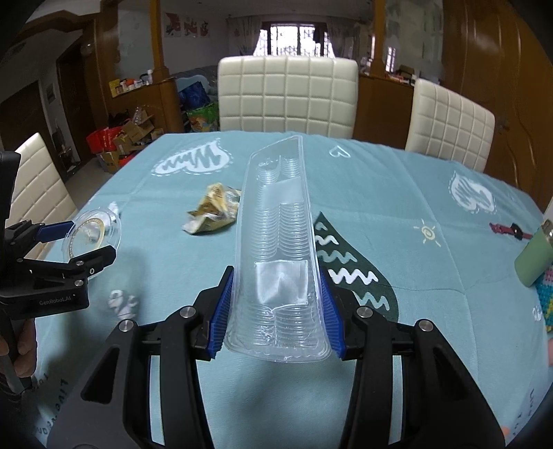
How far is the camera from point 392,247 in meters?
0.233

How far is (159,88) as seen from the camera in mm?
1608

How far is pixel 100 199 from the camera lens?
0.314m

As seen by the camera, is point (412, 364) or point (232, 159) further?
point (232, 159)

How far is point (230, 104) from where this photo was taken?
0.548 m

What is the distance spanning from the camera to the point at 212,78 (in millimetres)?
3461

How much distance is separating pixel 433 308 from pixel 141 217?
1.307ft

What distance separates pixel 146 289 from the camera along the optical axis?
7.56 inches

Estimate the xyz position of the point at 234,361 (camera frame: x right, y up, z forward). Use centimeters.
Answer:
(-3.5, -11.7, 14.7)

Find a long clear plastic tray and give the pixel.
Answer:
(277, 225)

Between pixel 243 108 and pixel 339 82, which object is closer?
pixel 339 82

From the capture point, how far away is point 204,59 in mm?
3379

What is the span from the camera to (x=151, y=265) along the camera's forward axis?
0.216 m

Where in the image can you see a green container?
(534, 256)

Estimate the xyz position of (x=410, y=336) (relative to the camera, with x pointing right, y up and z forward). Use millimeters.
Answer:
(52, -45, 62)

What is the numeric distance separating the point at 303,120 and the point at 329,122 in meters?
0.073

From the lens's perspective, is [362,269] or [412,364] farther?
[362,269]

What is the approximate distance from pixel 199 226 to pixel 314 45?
236.94 inches

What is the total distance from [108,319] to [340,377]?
238 millimetres
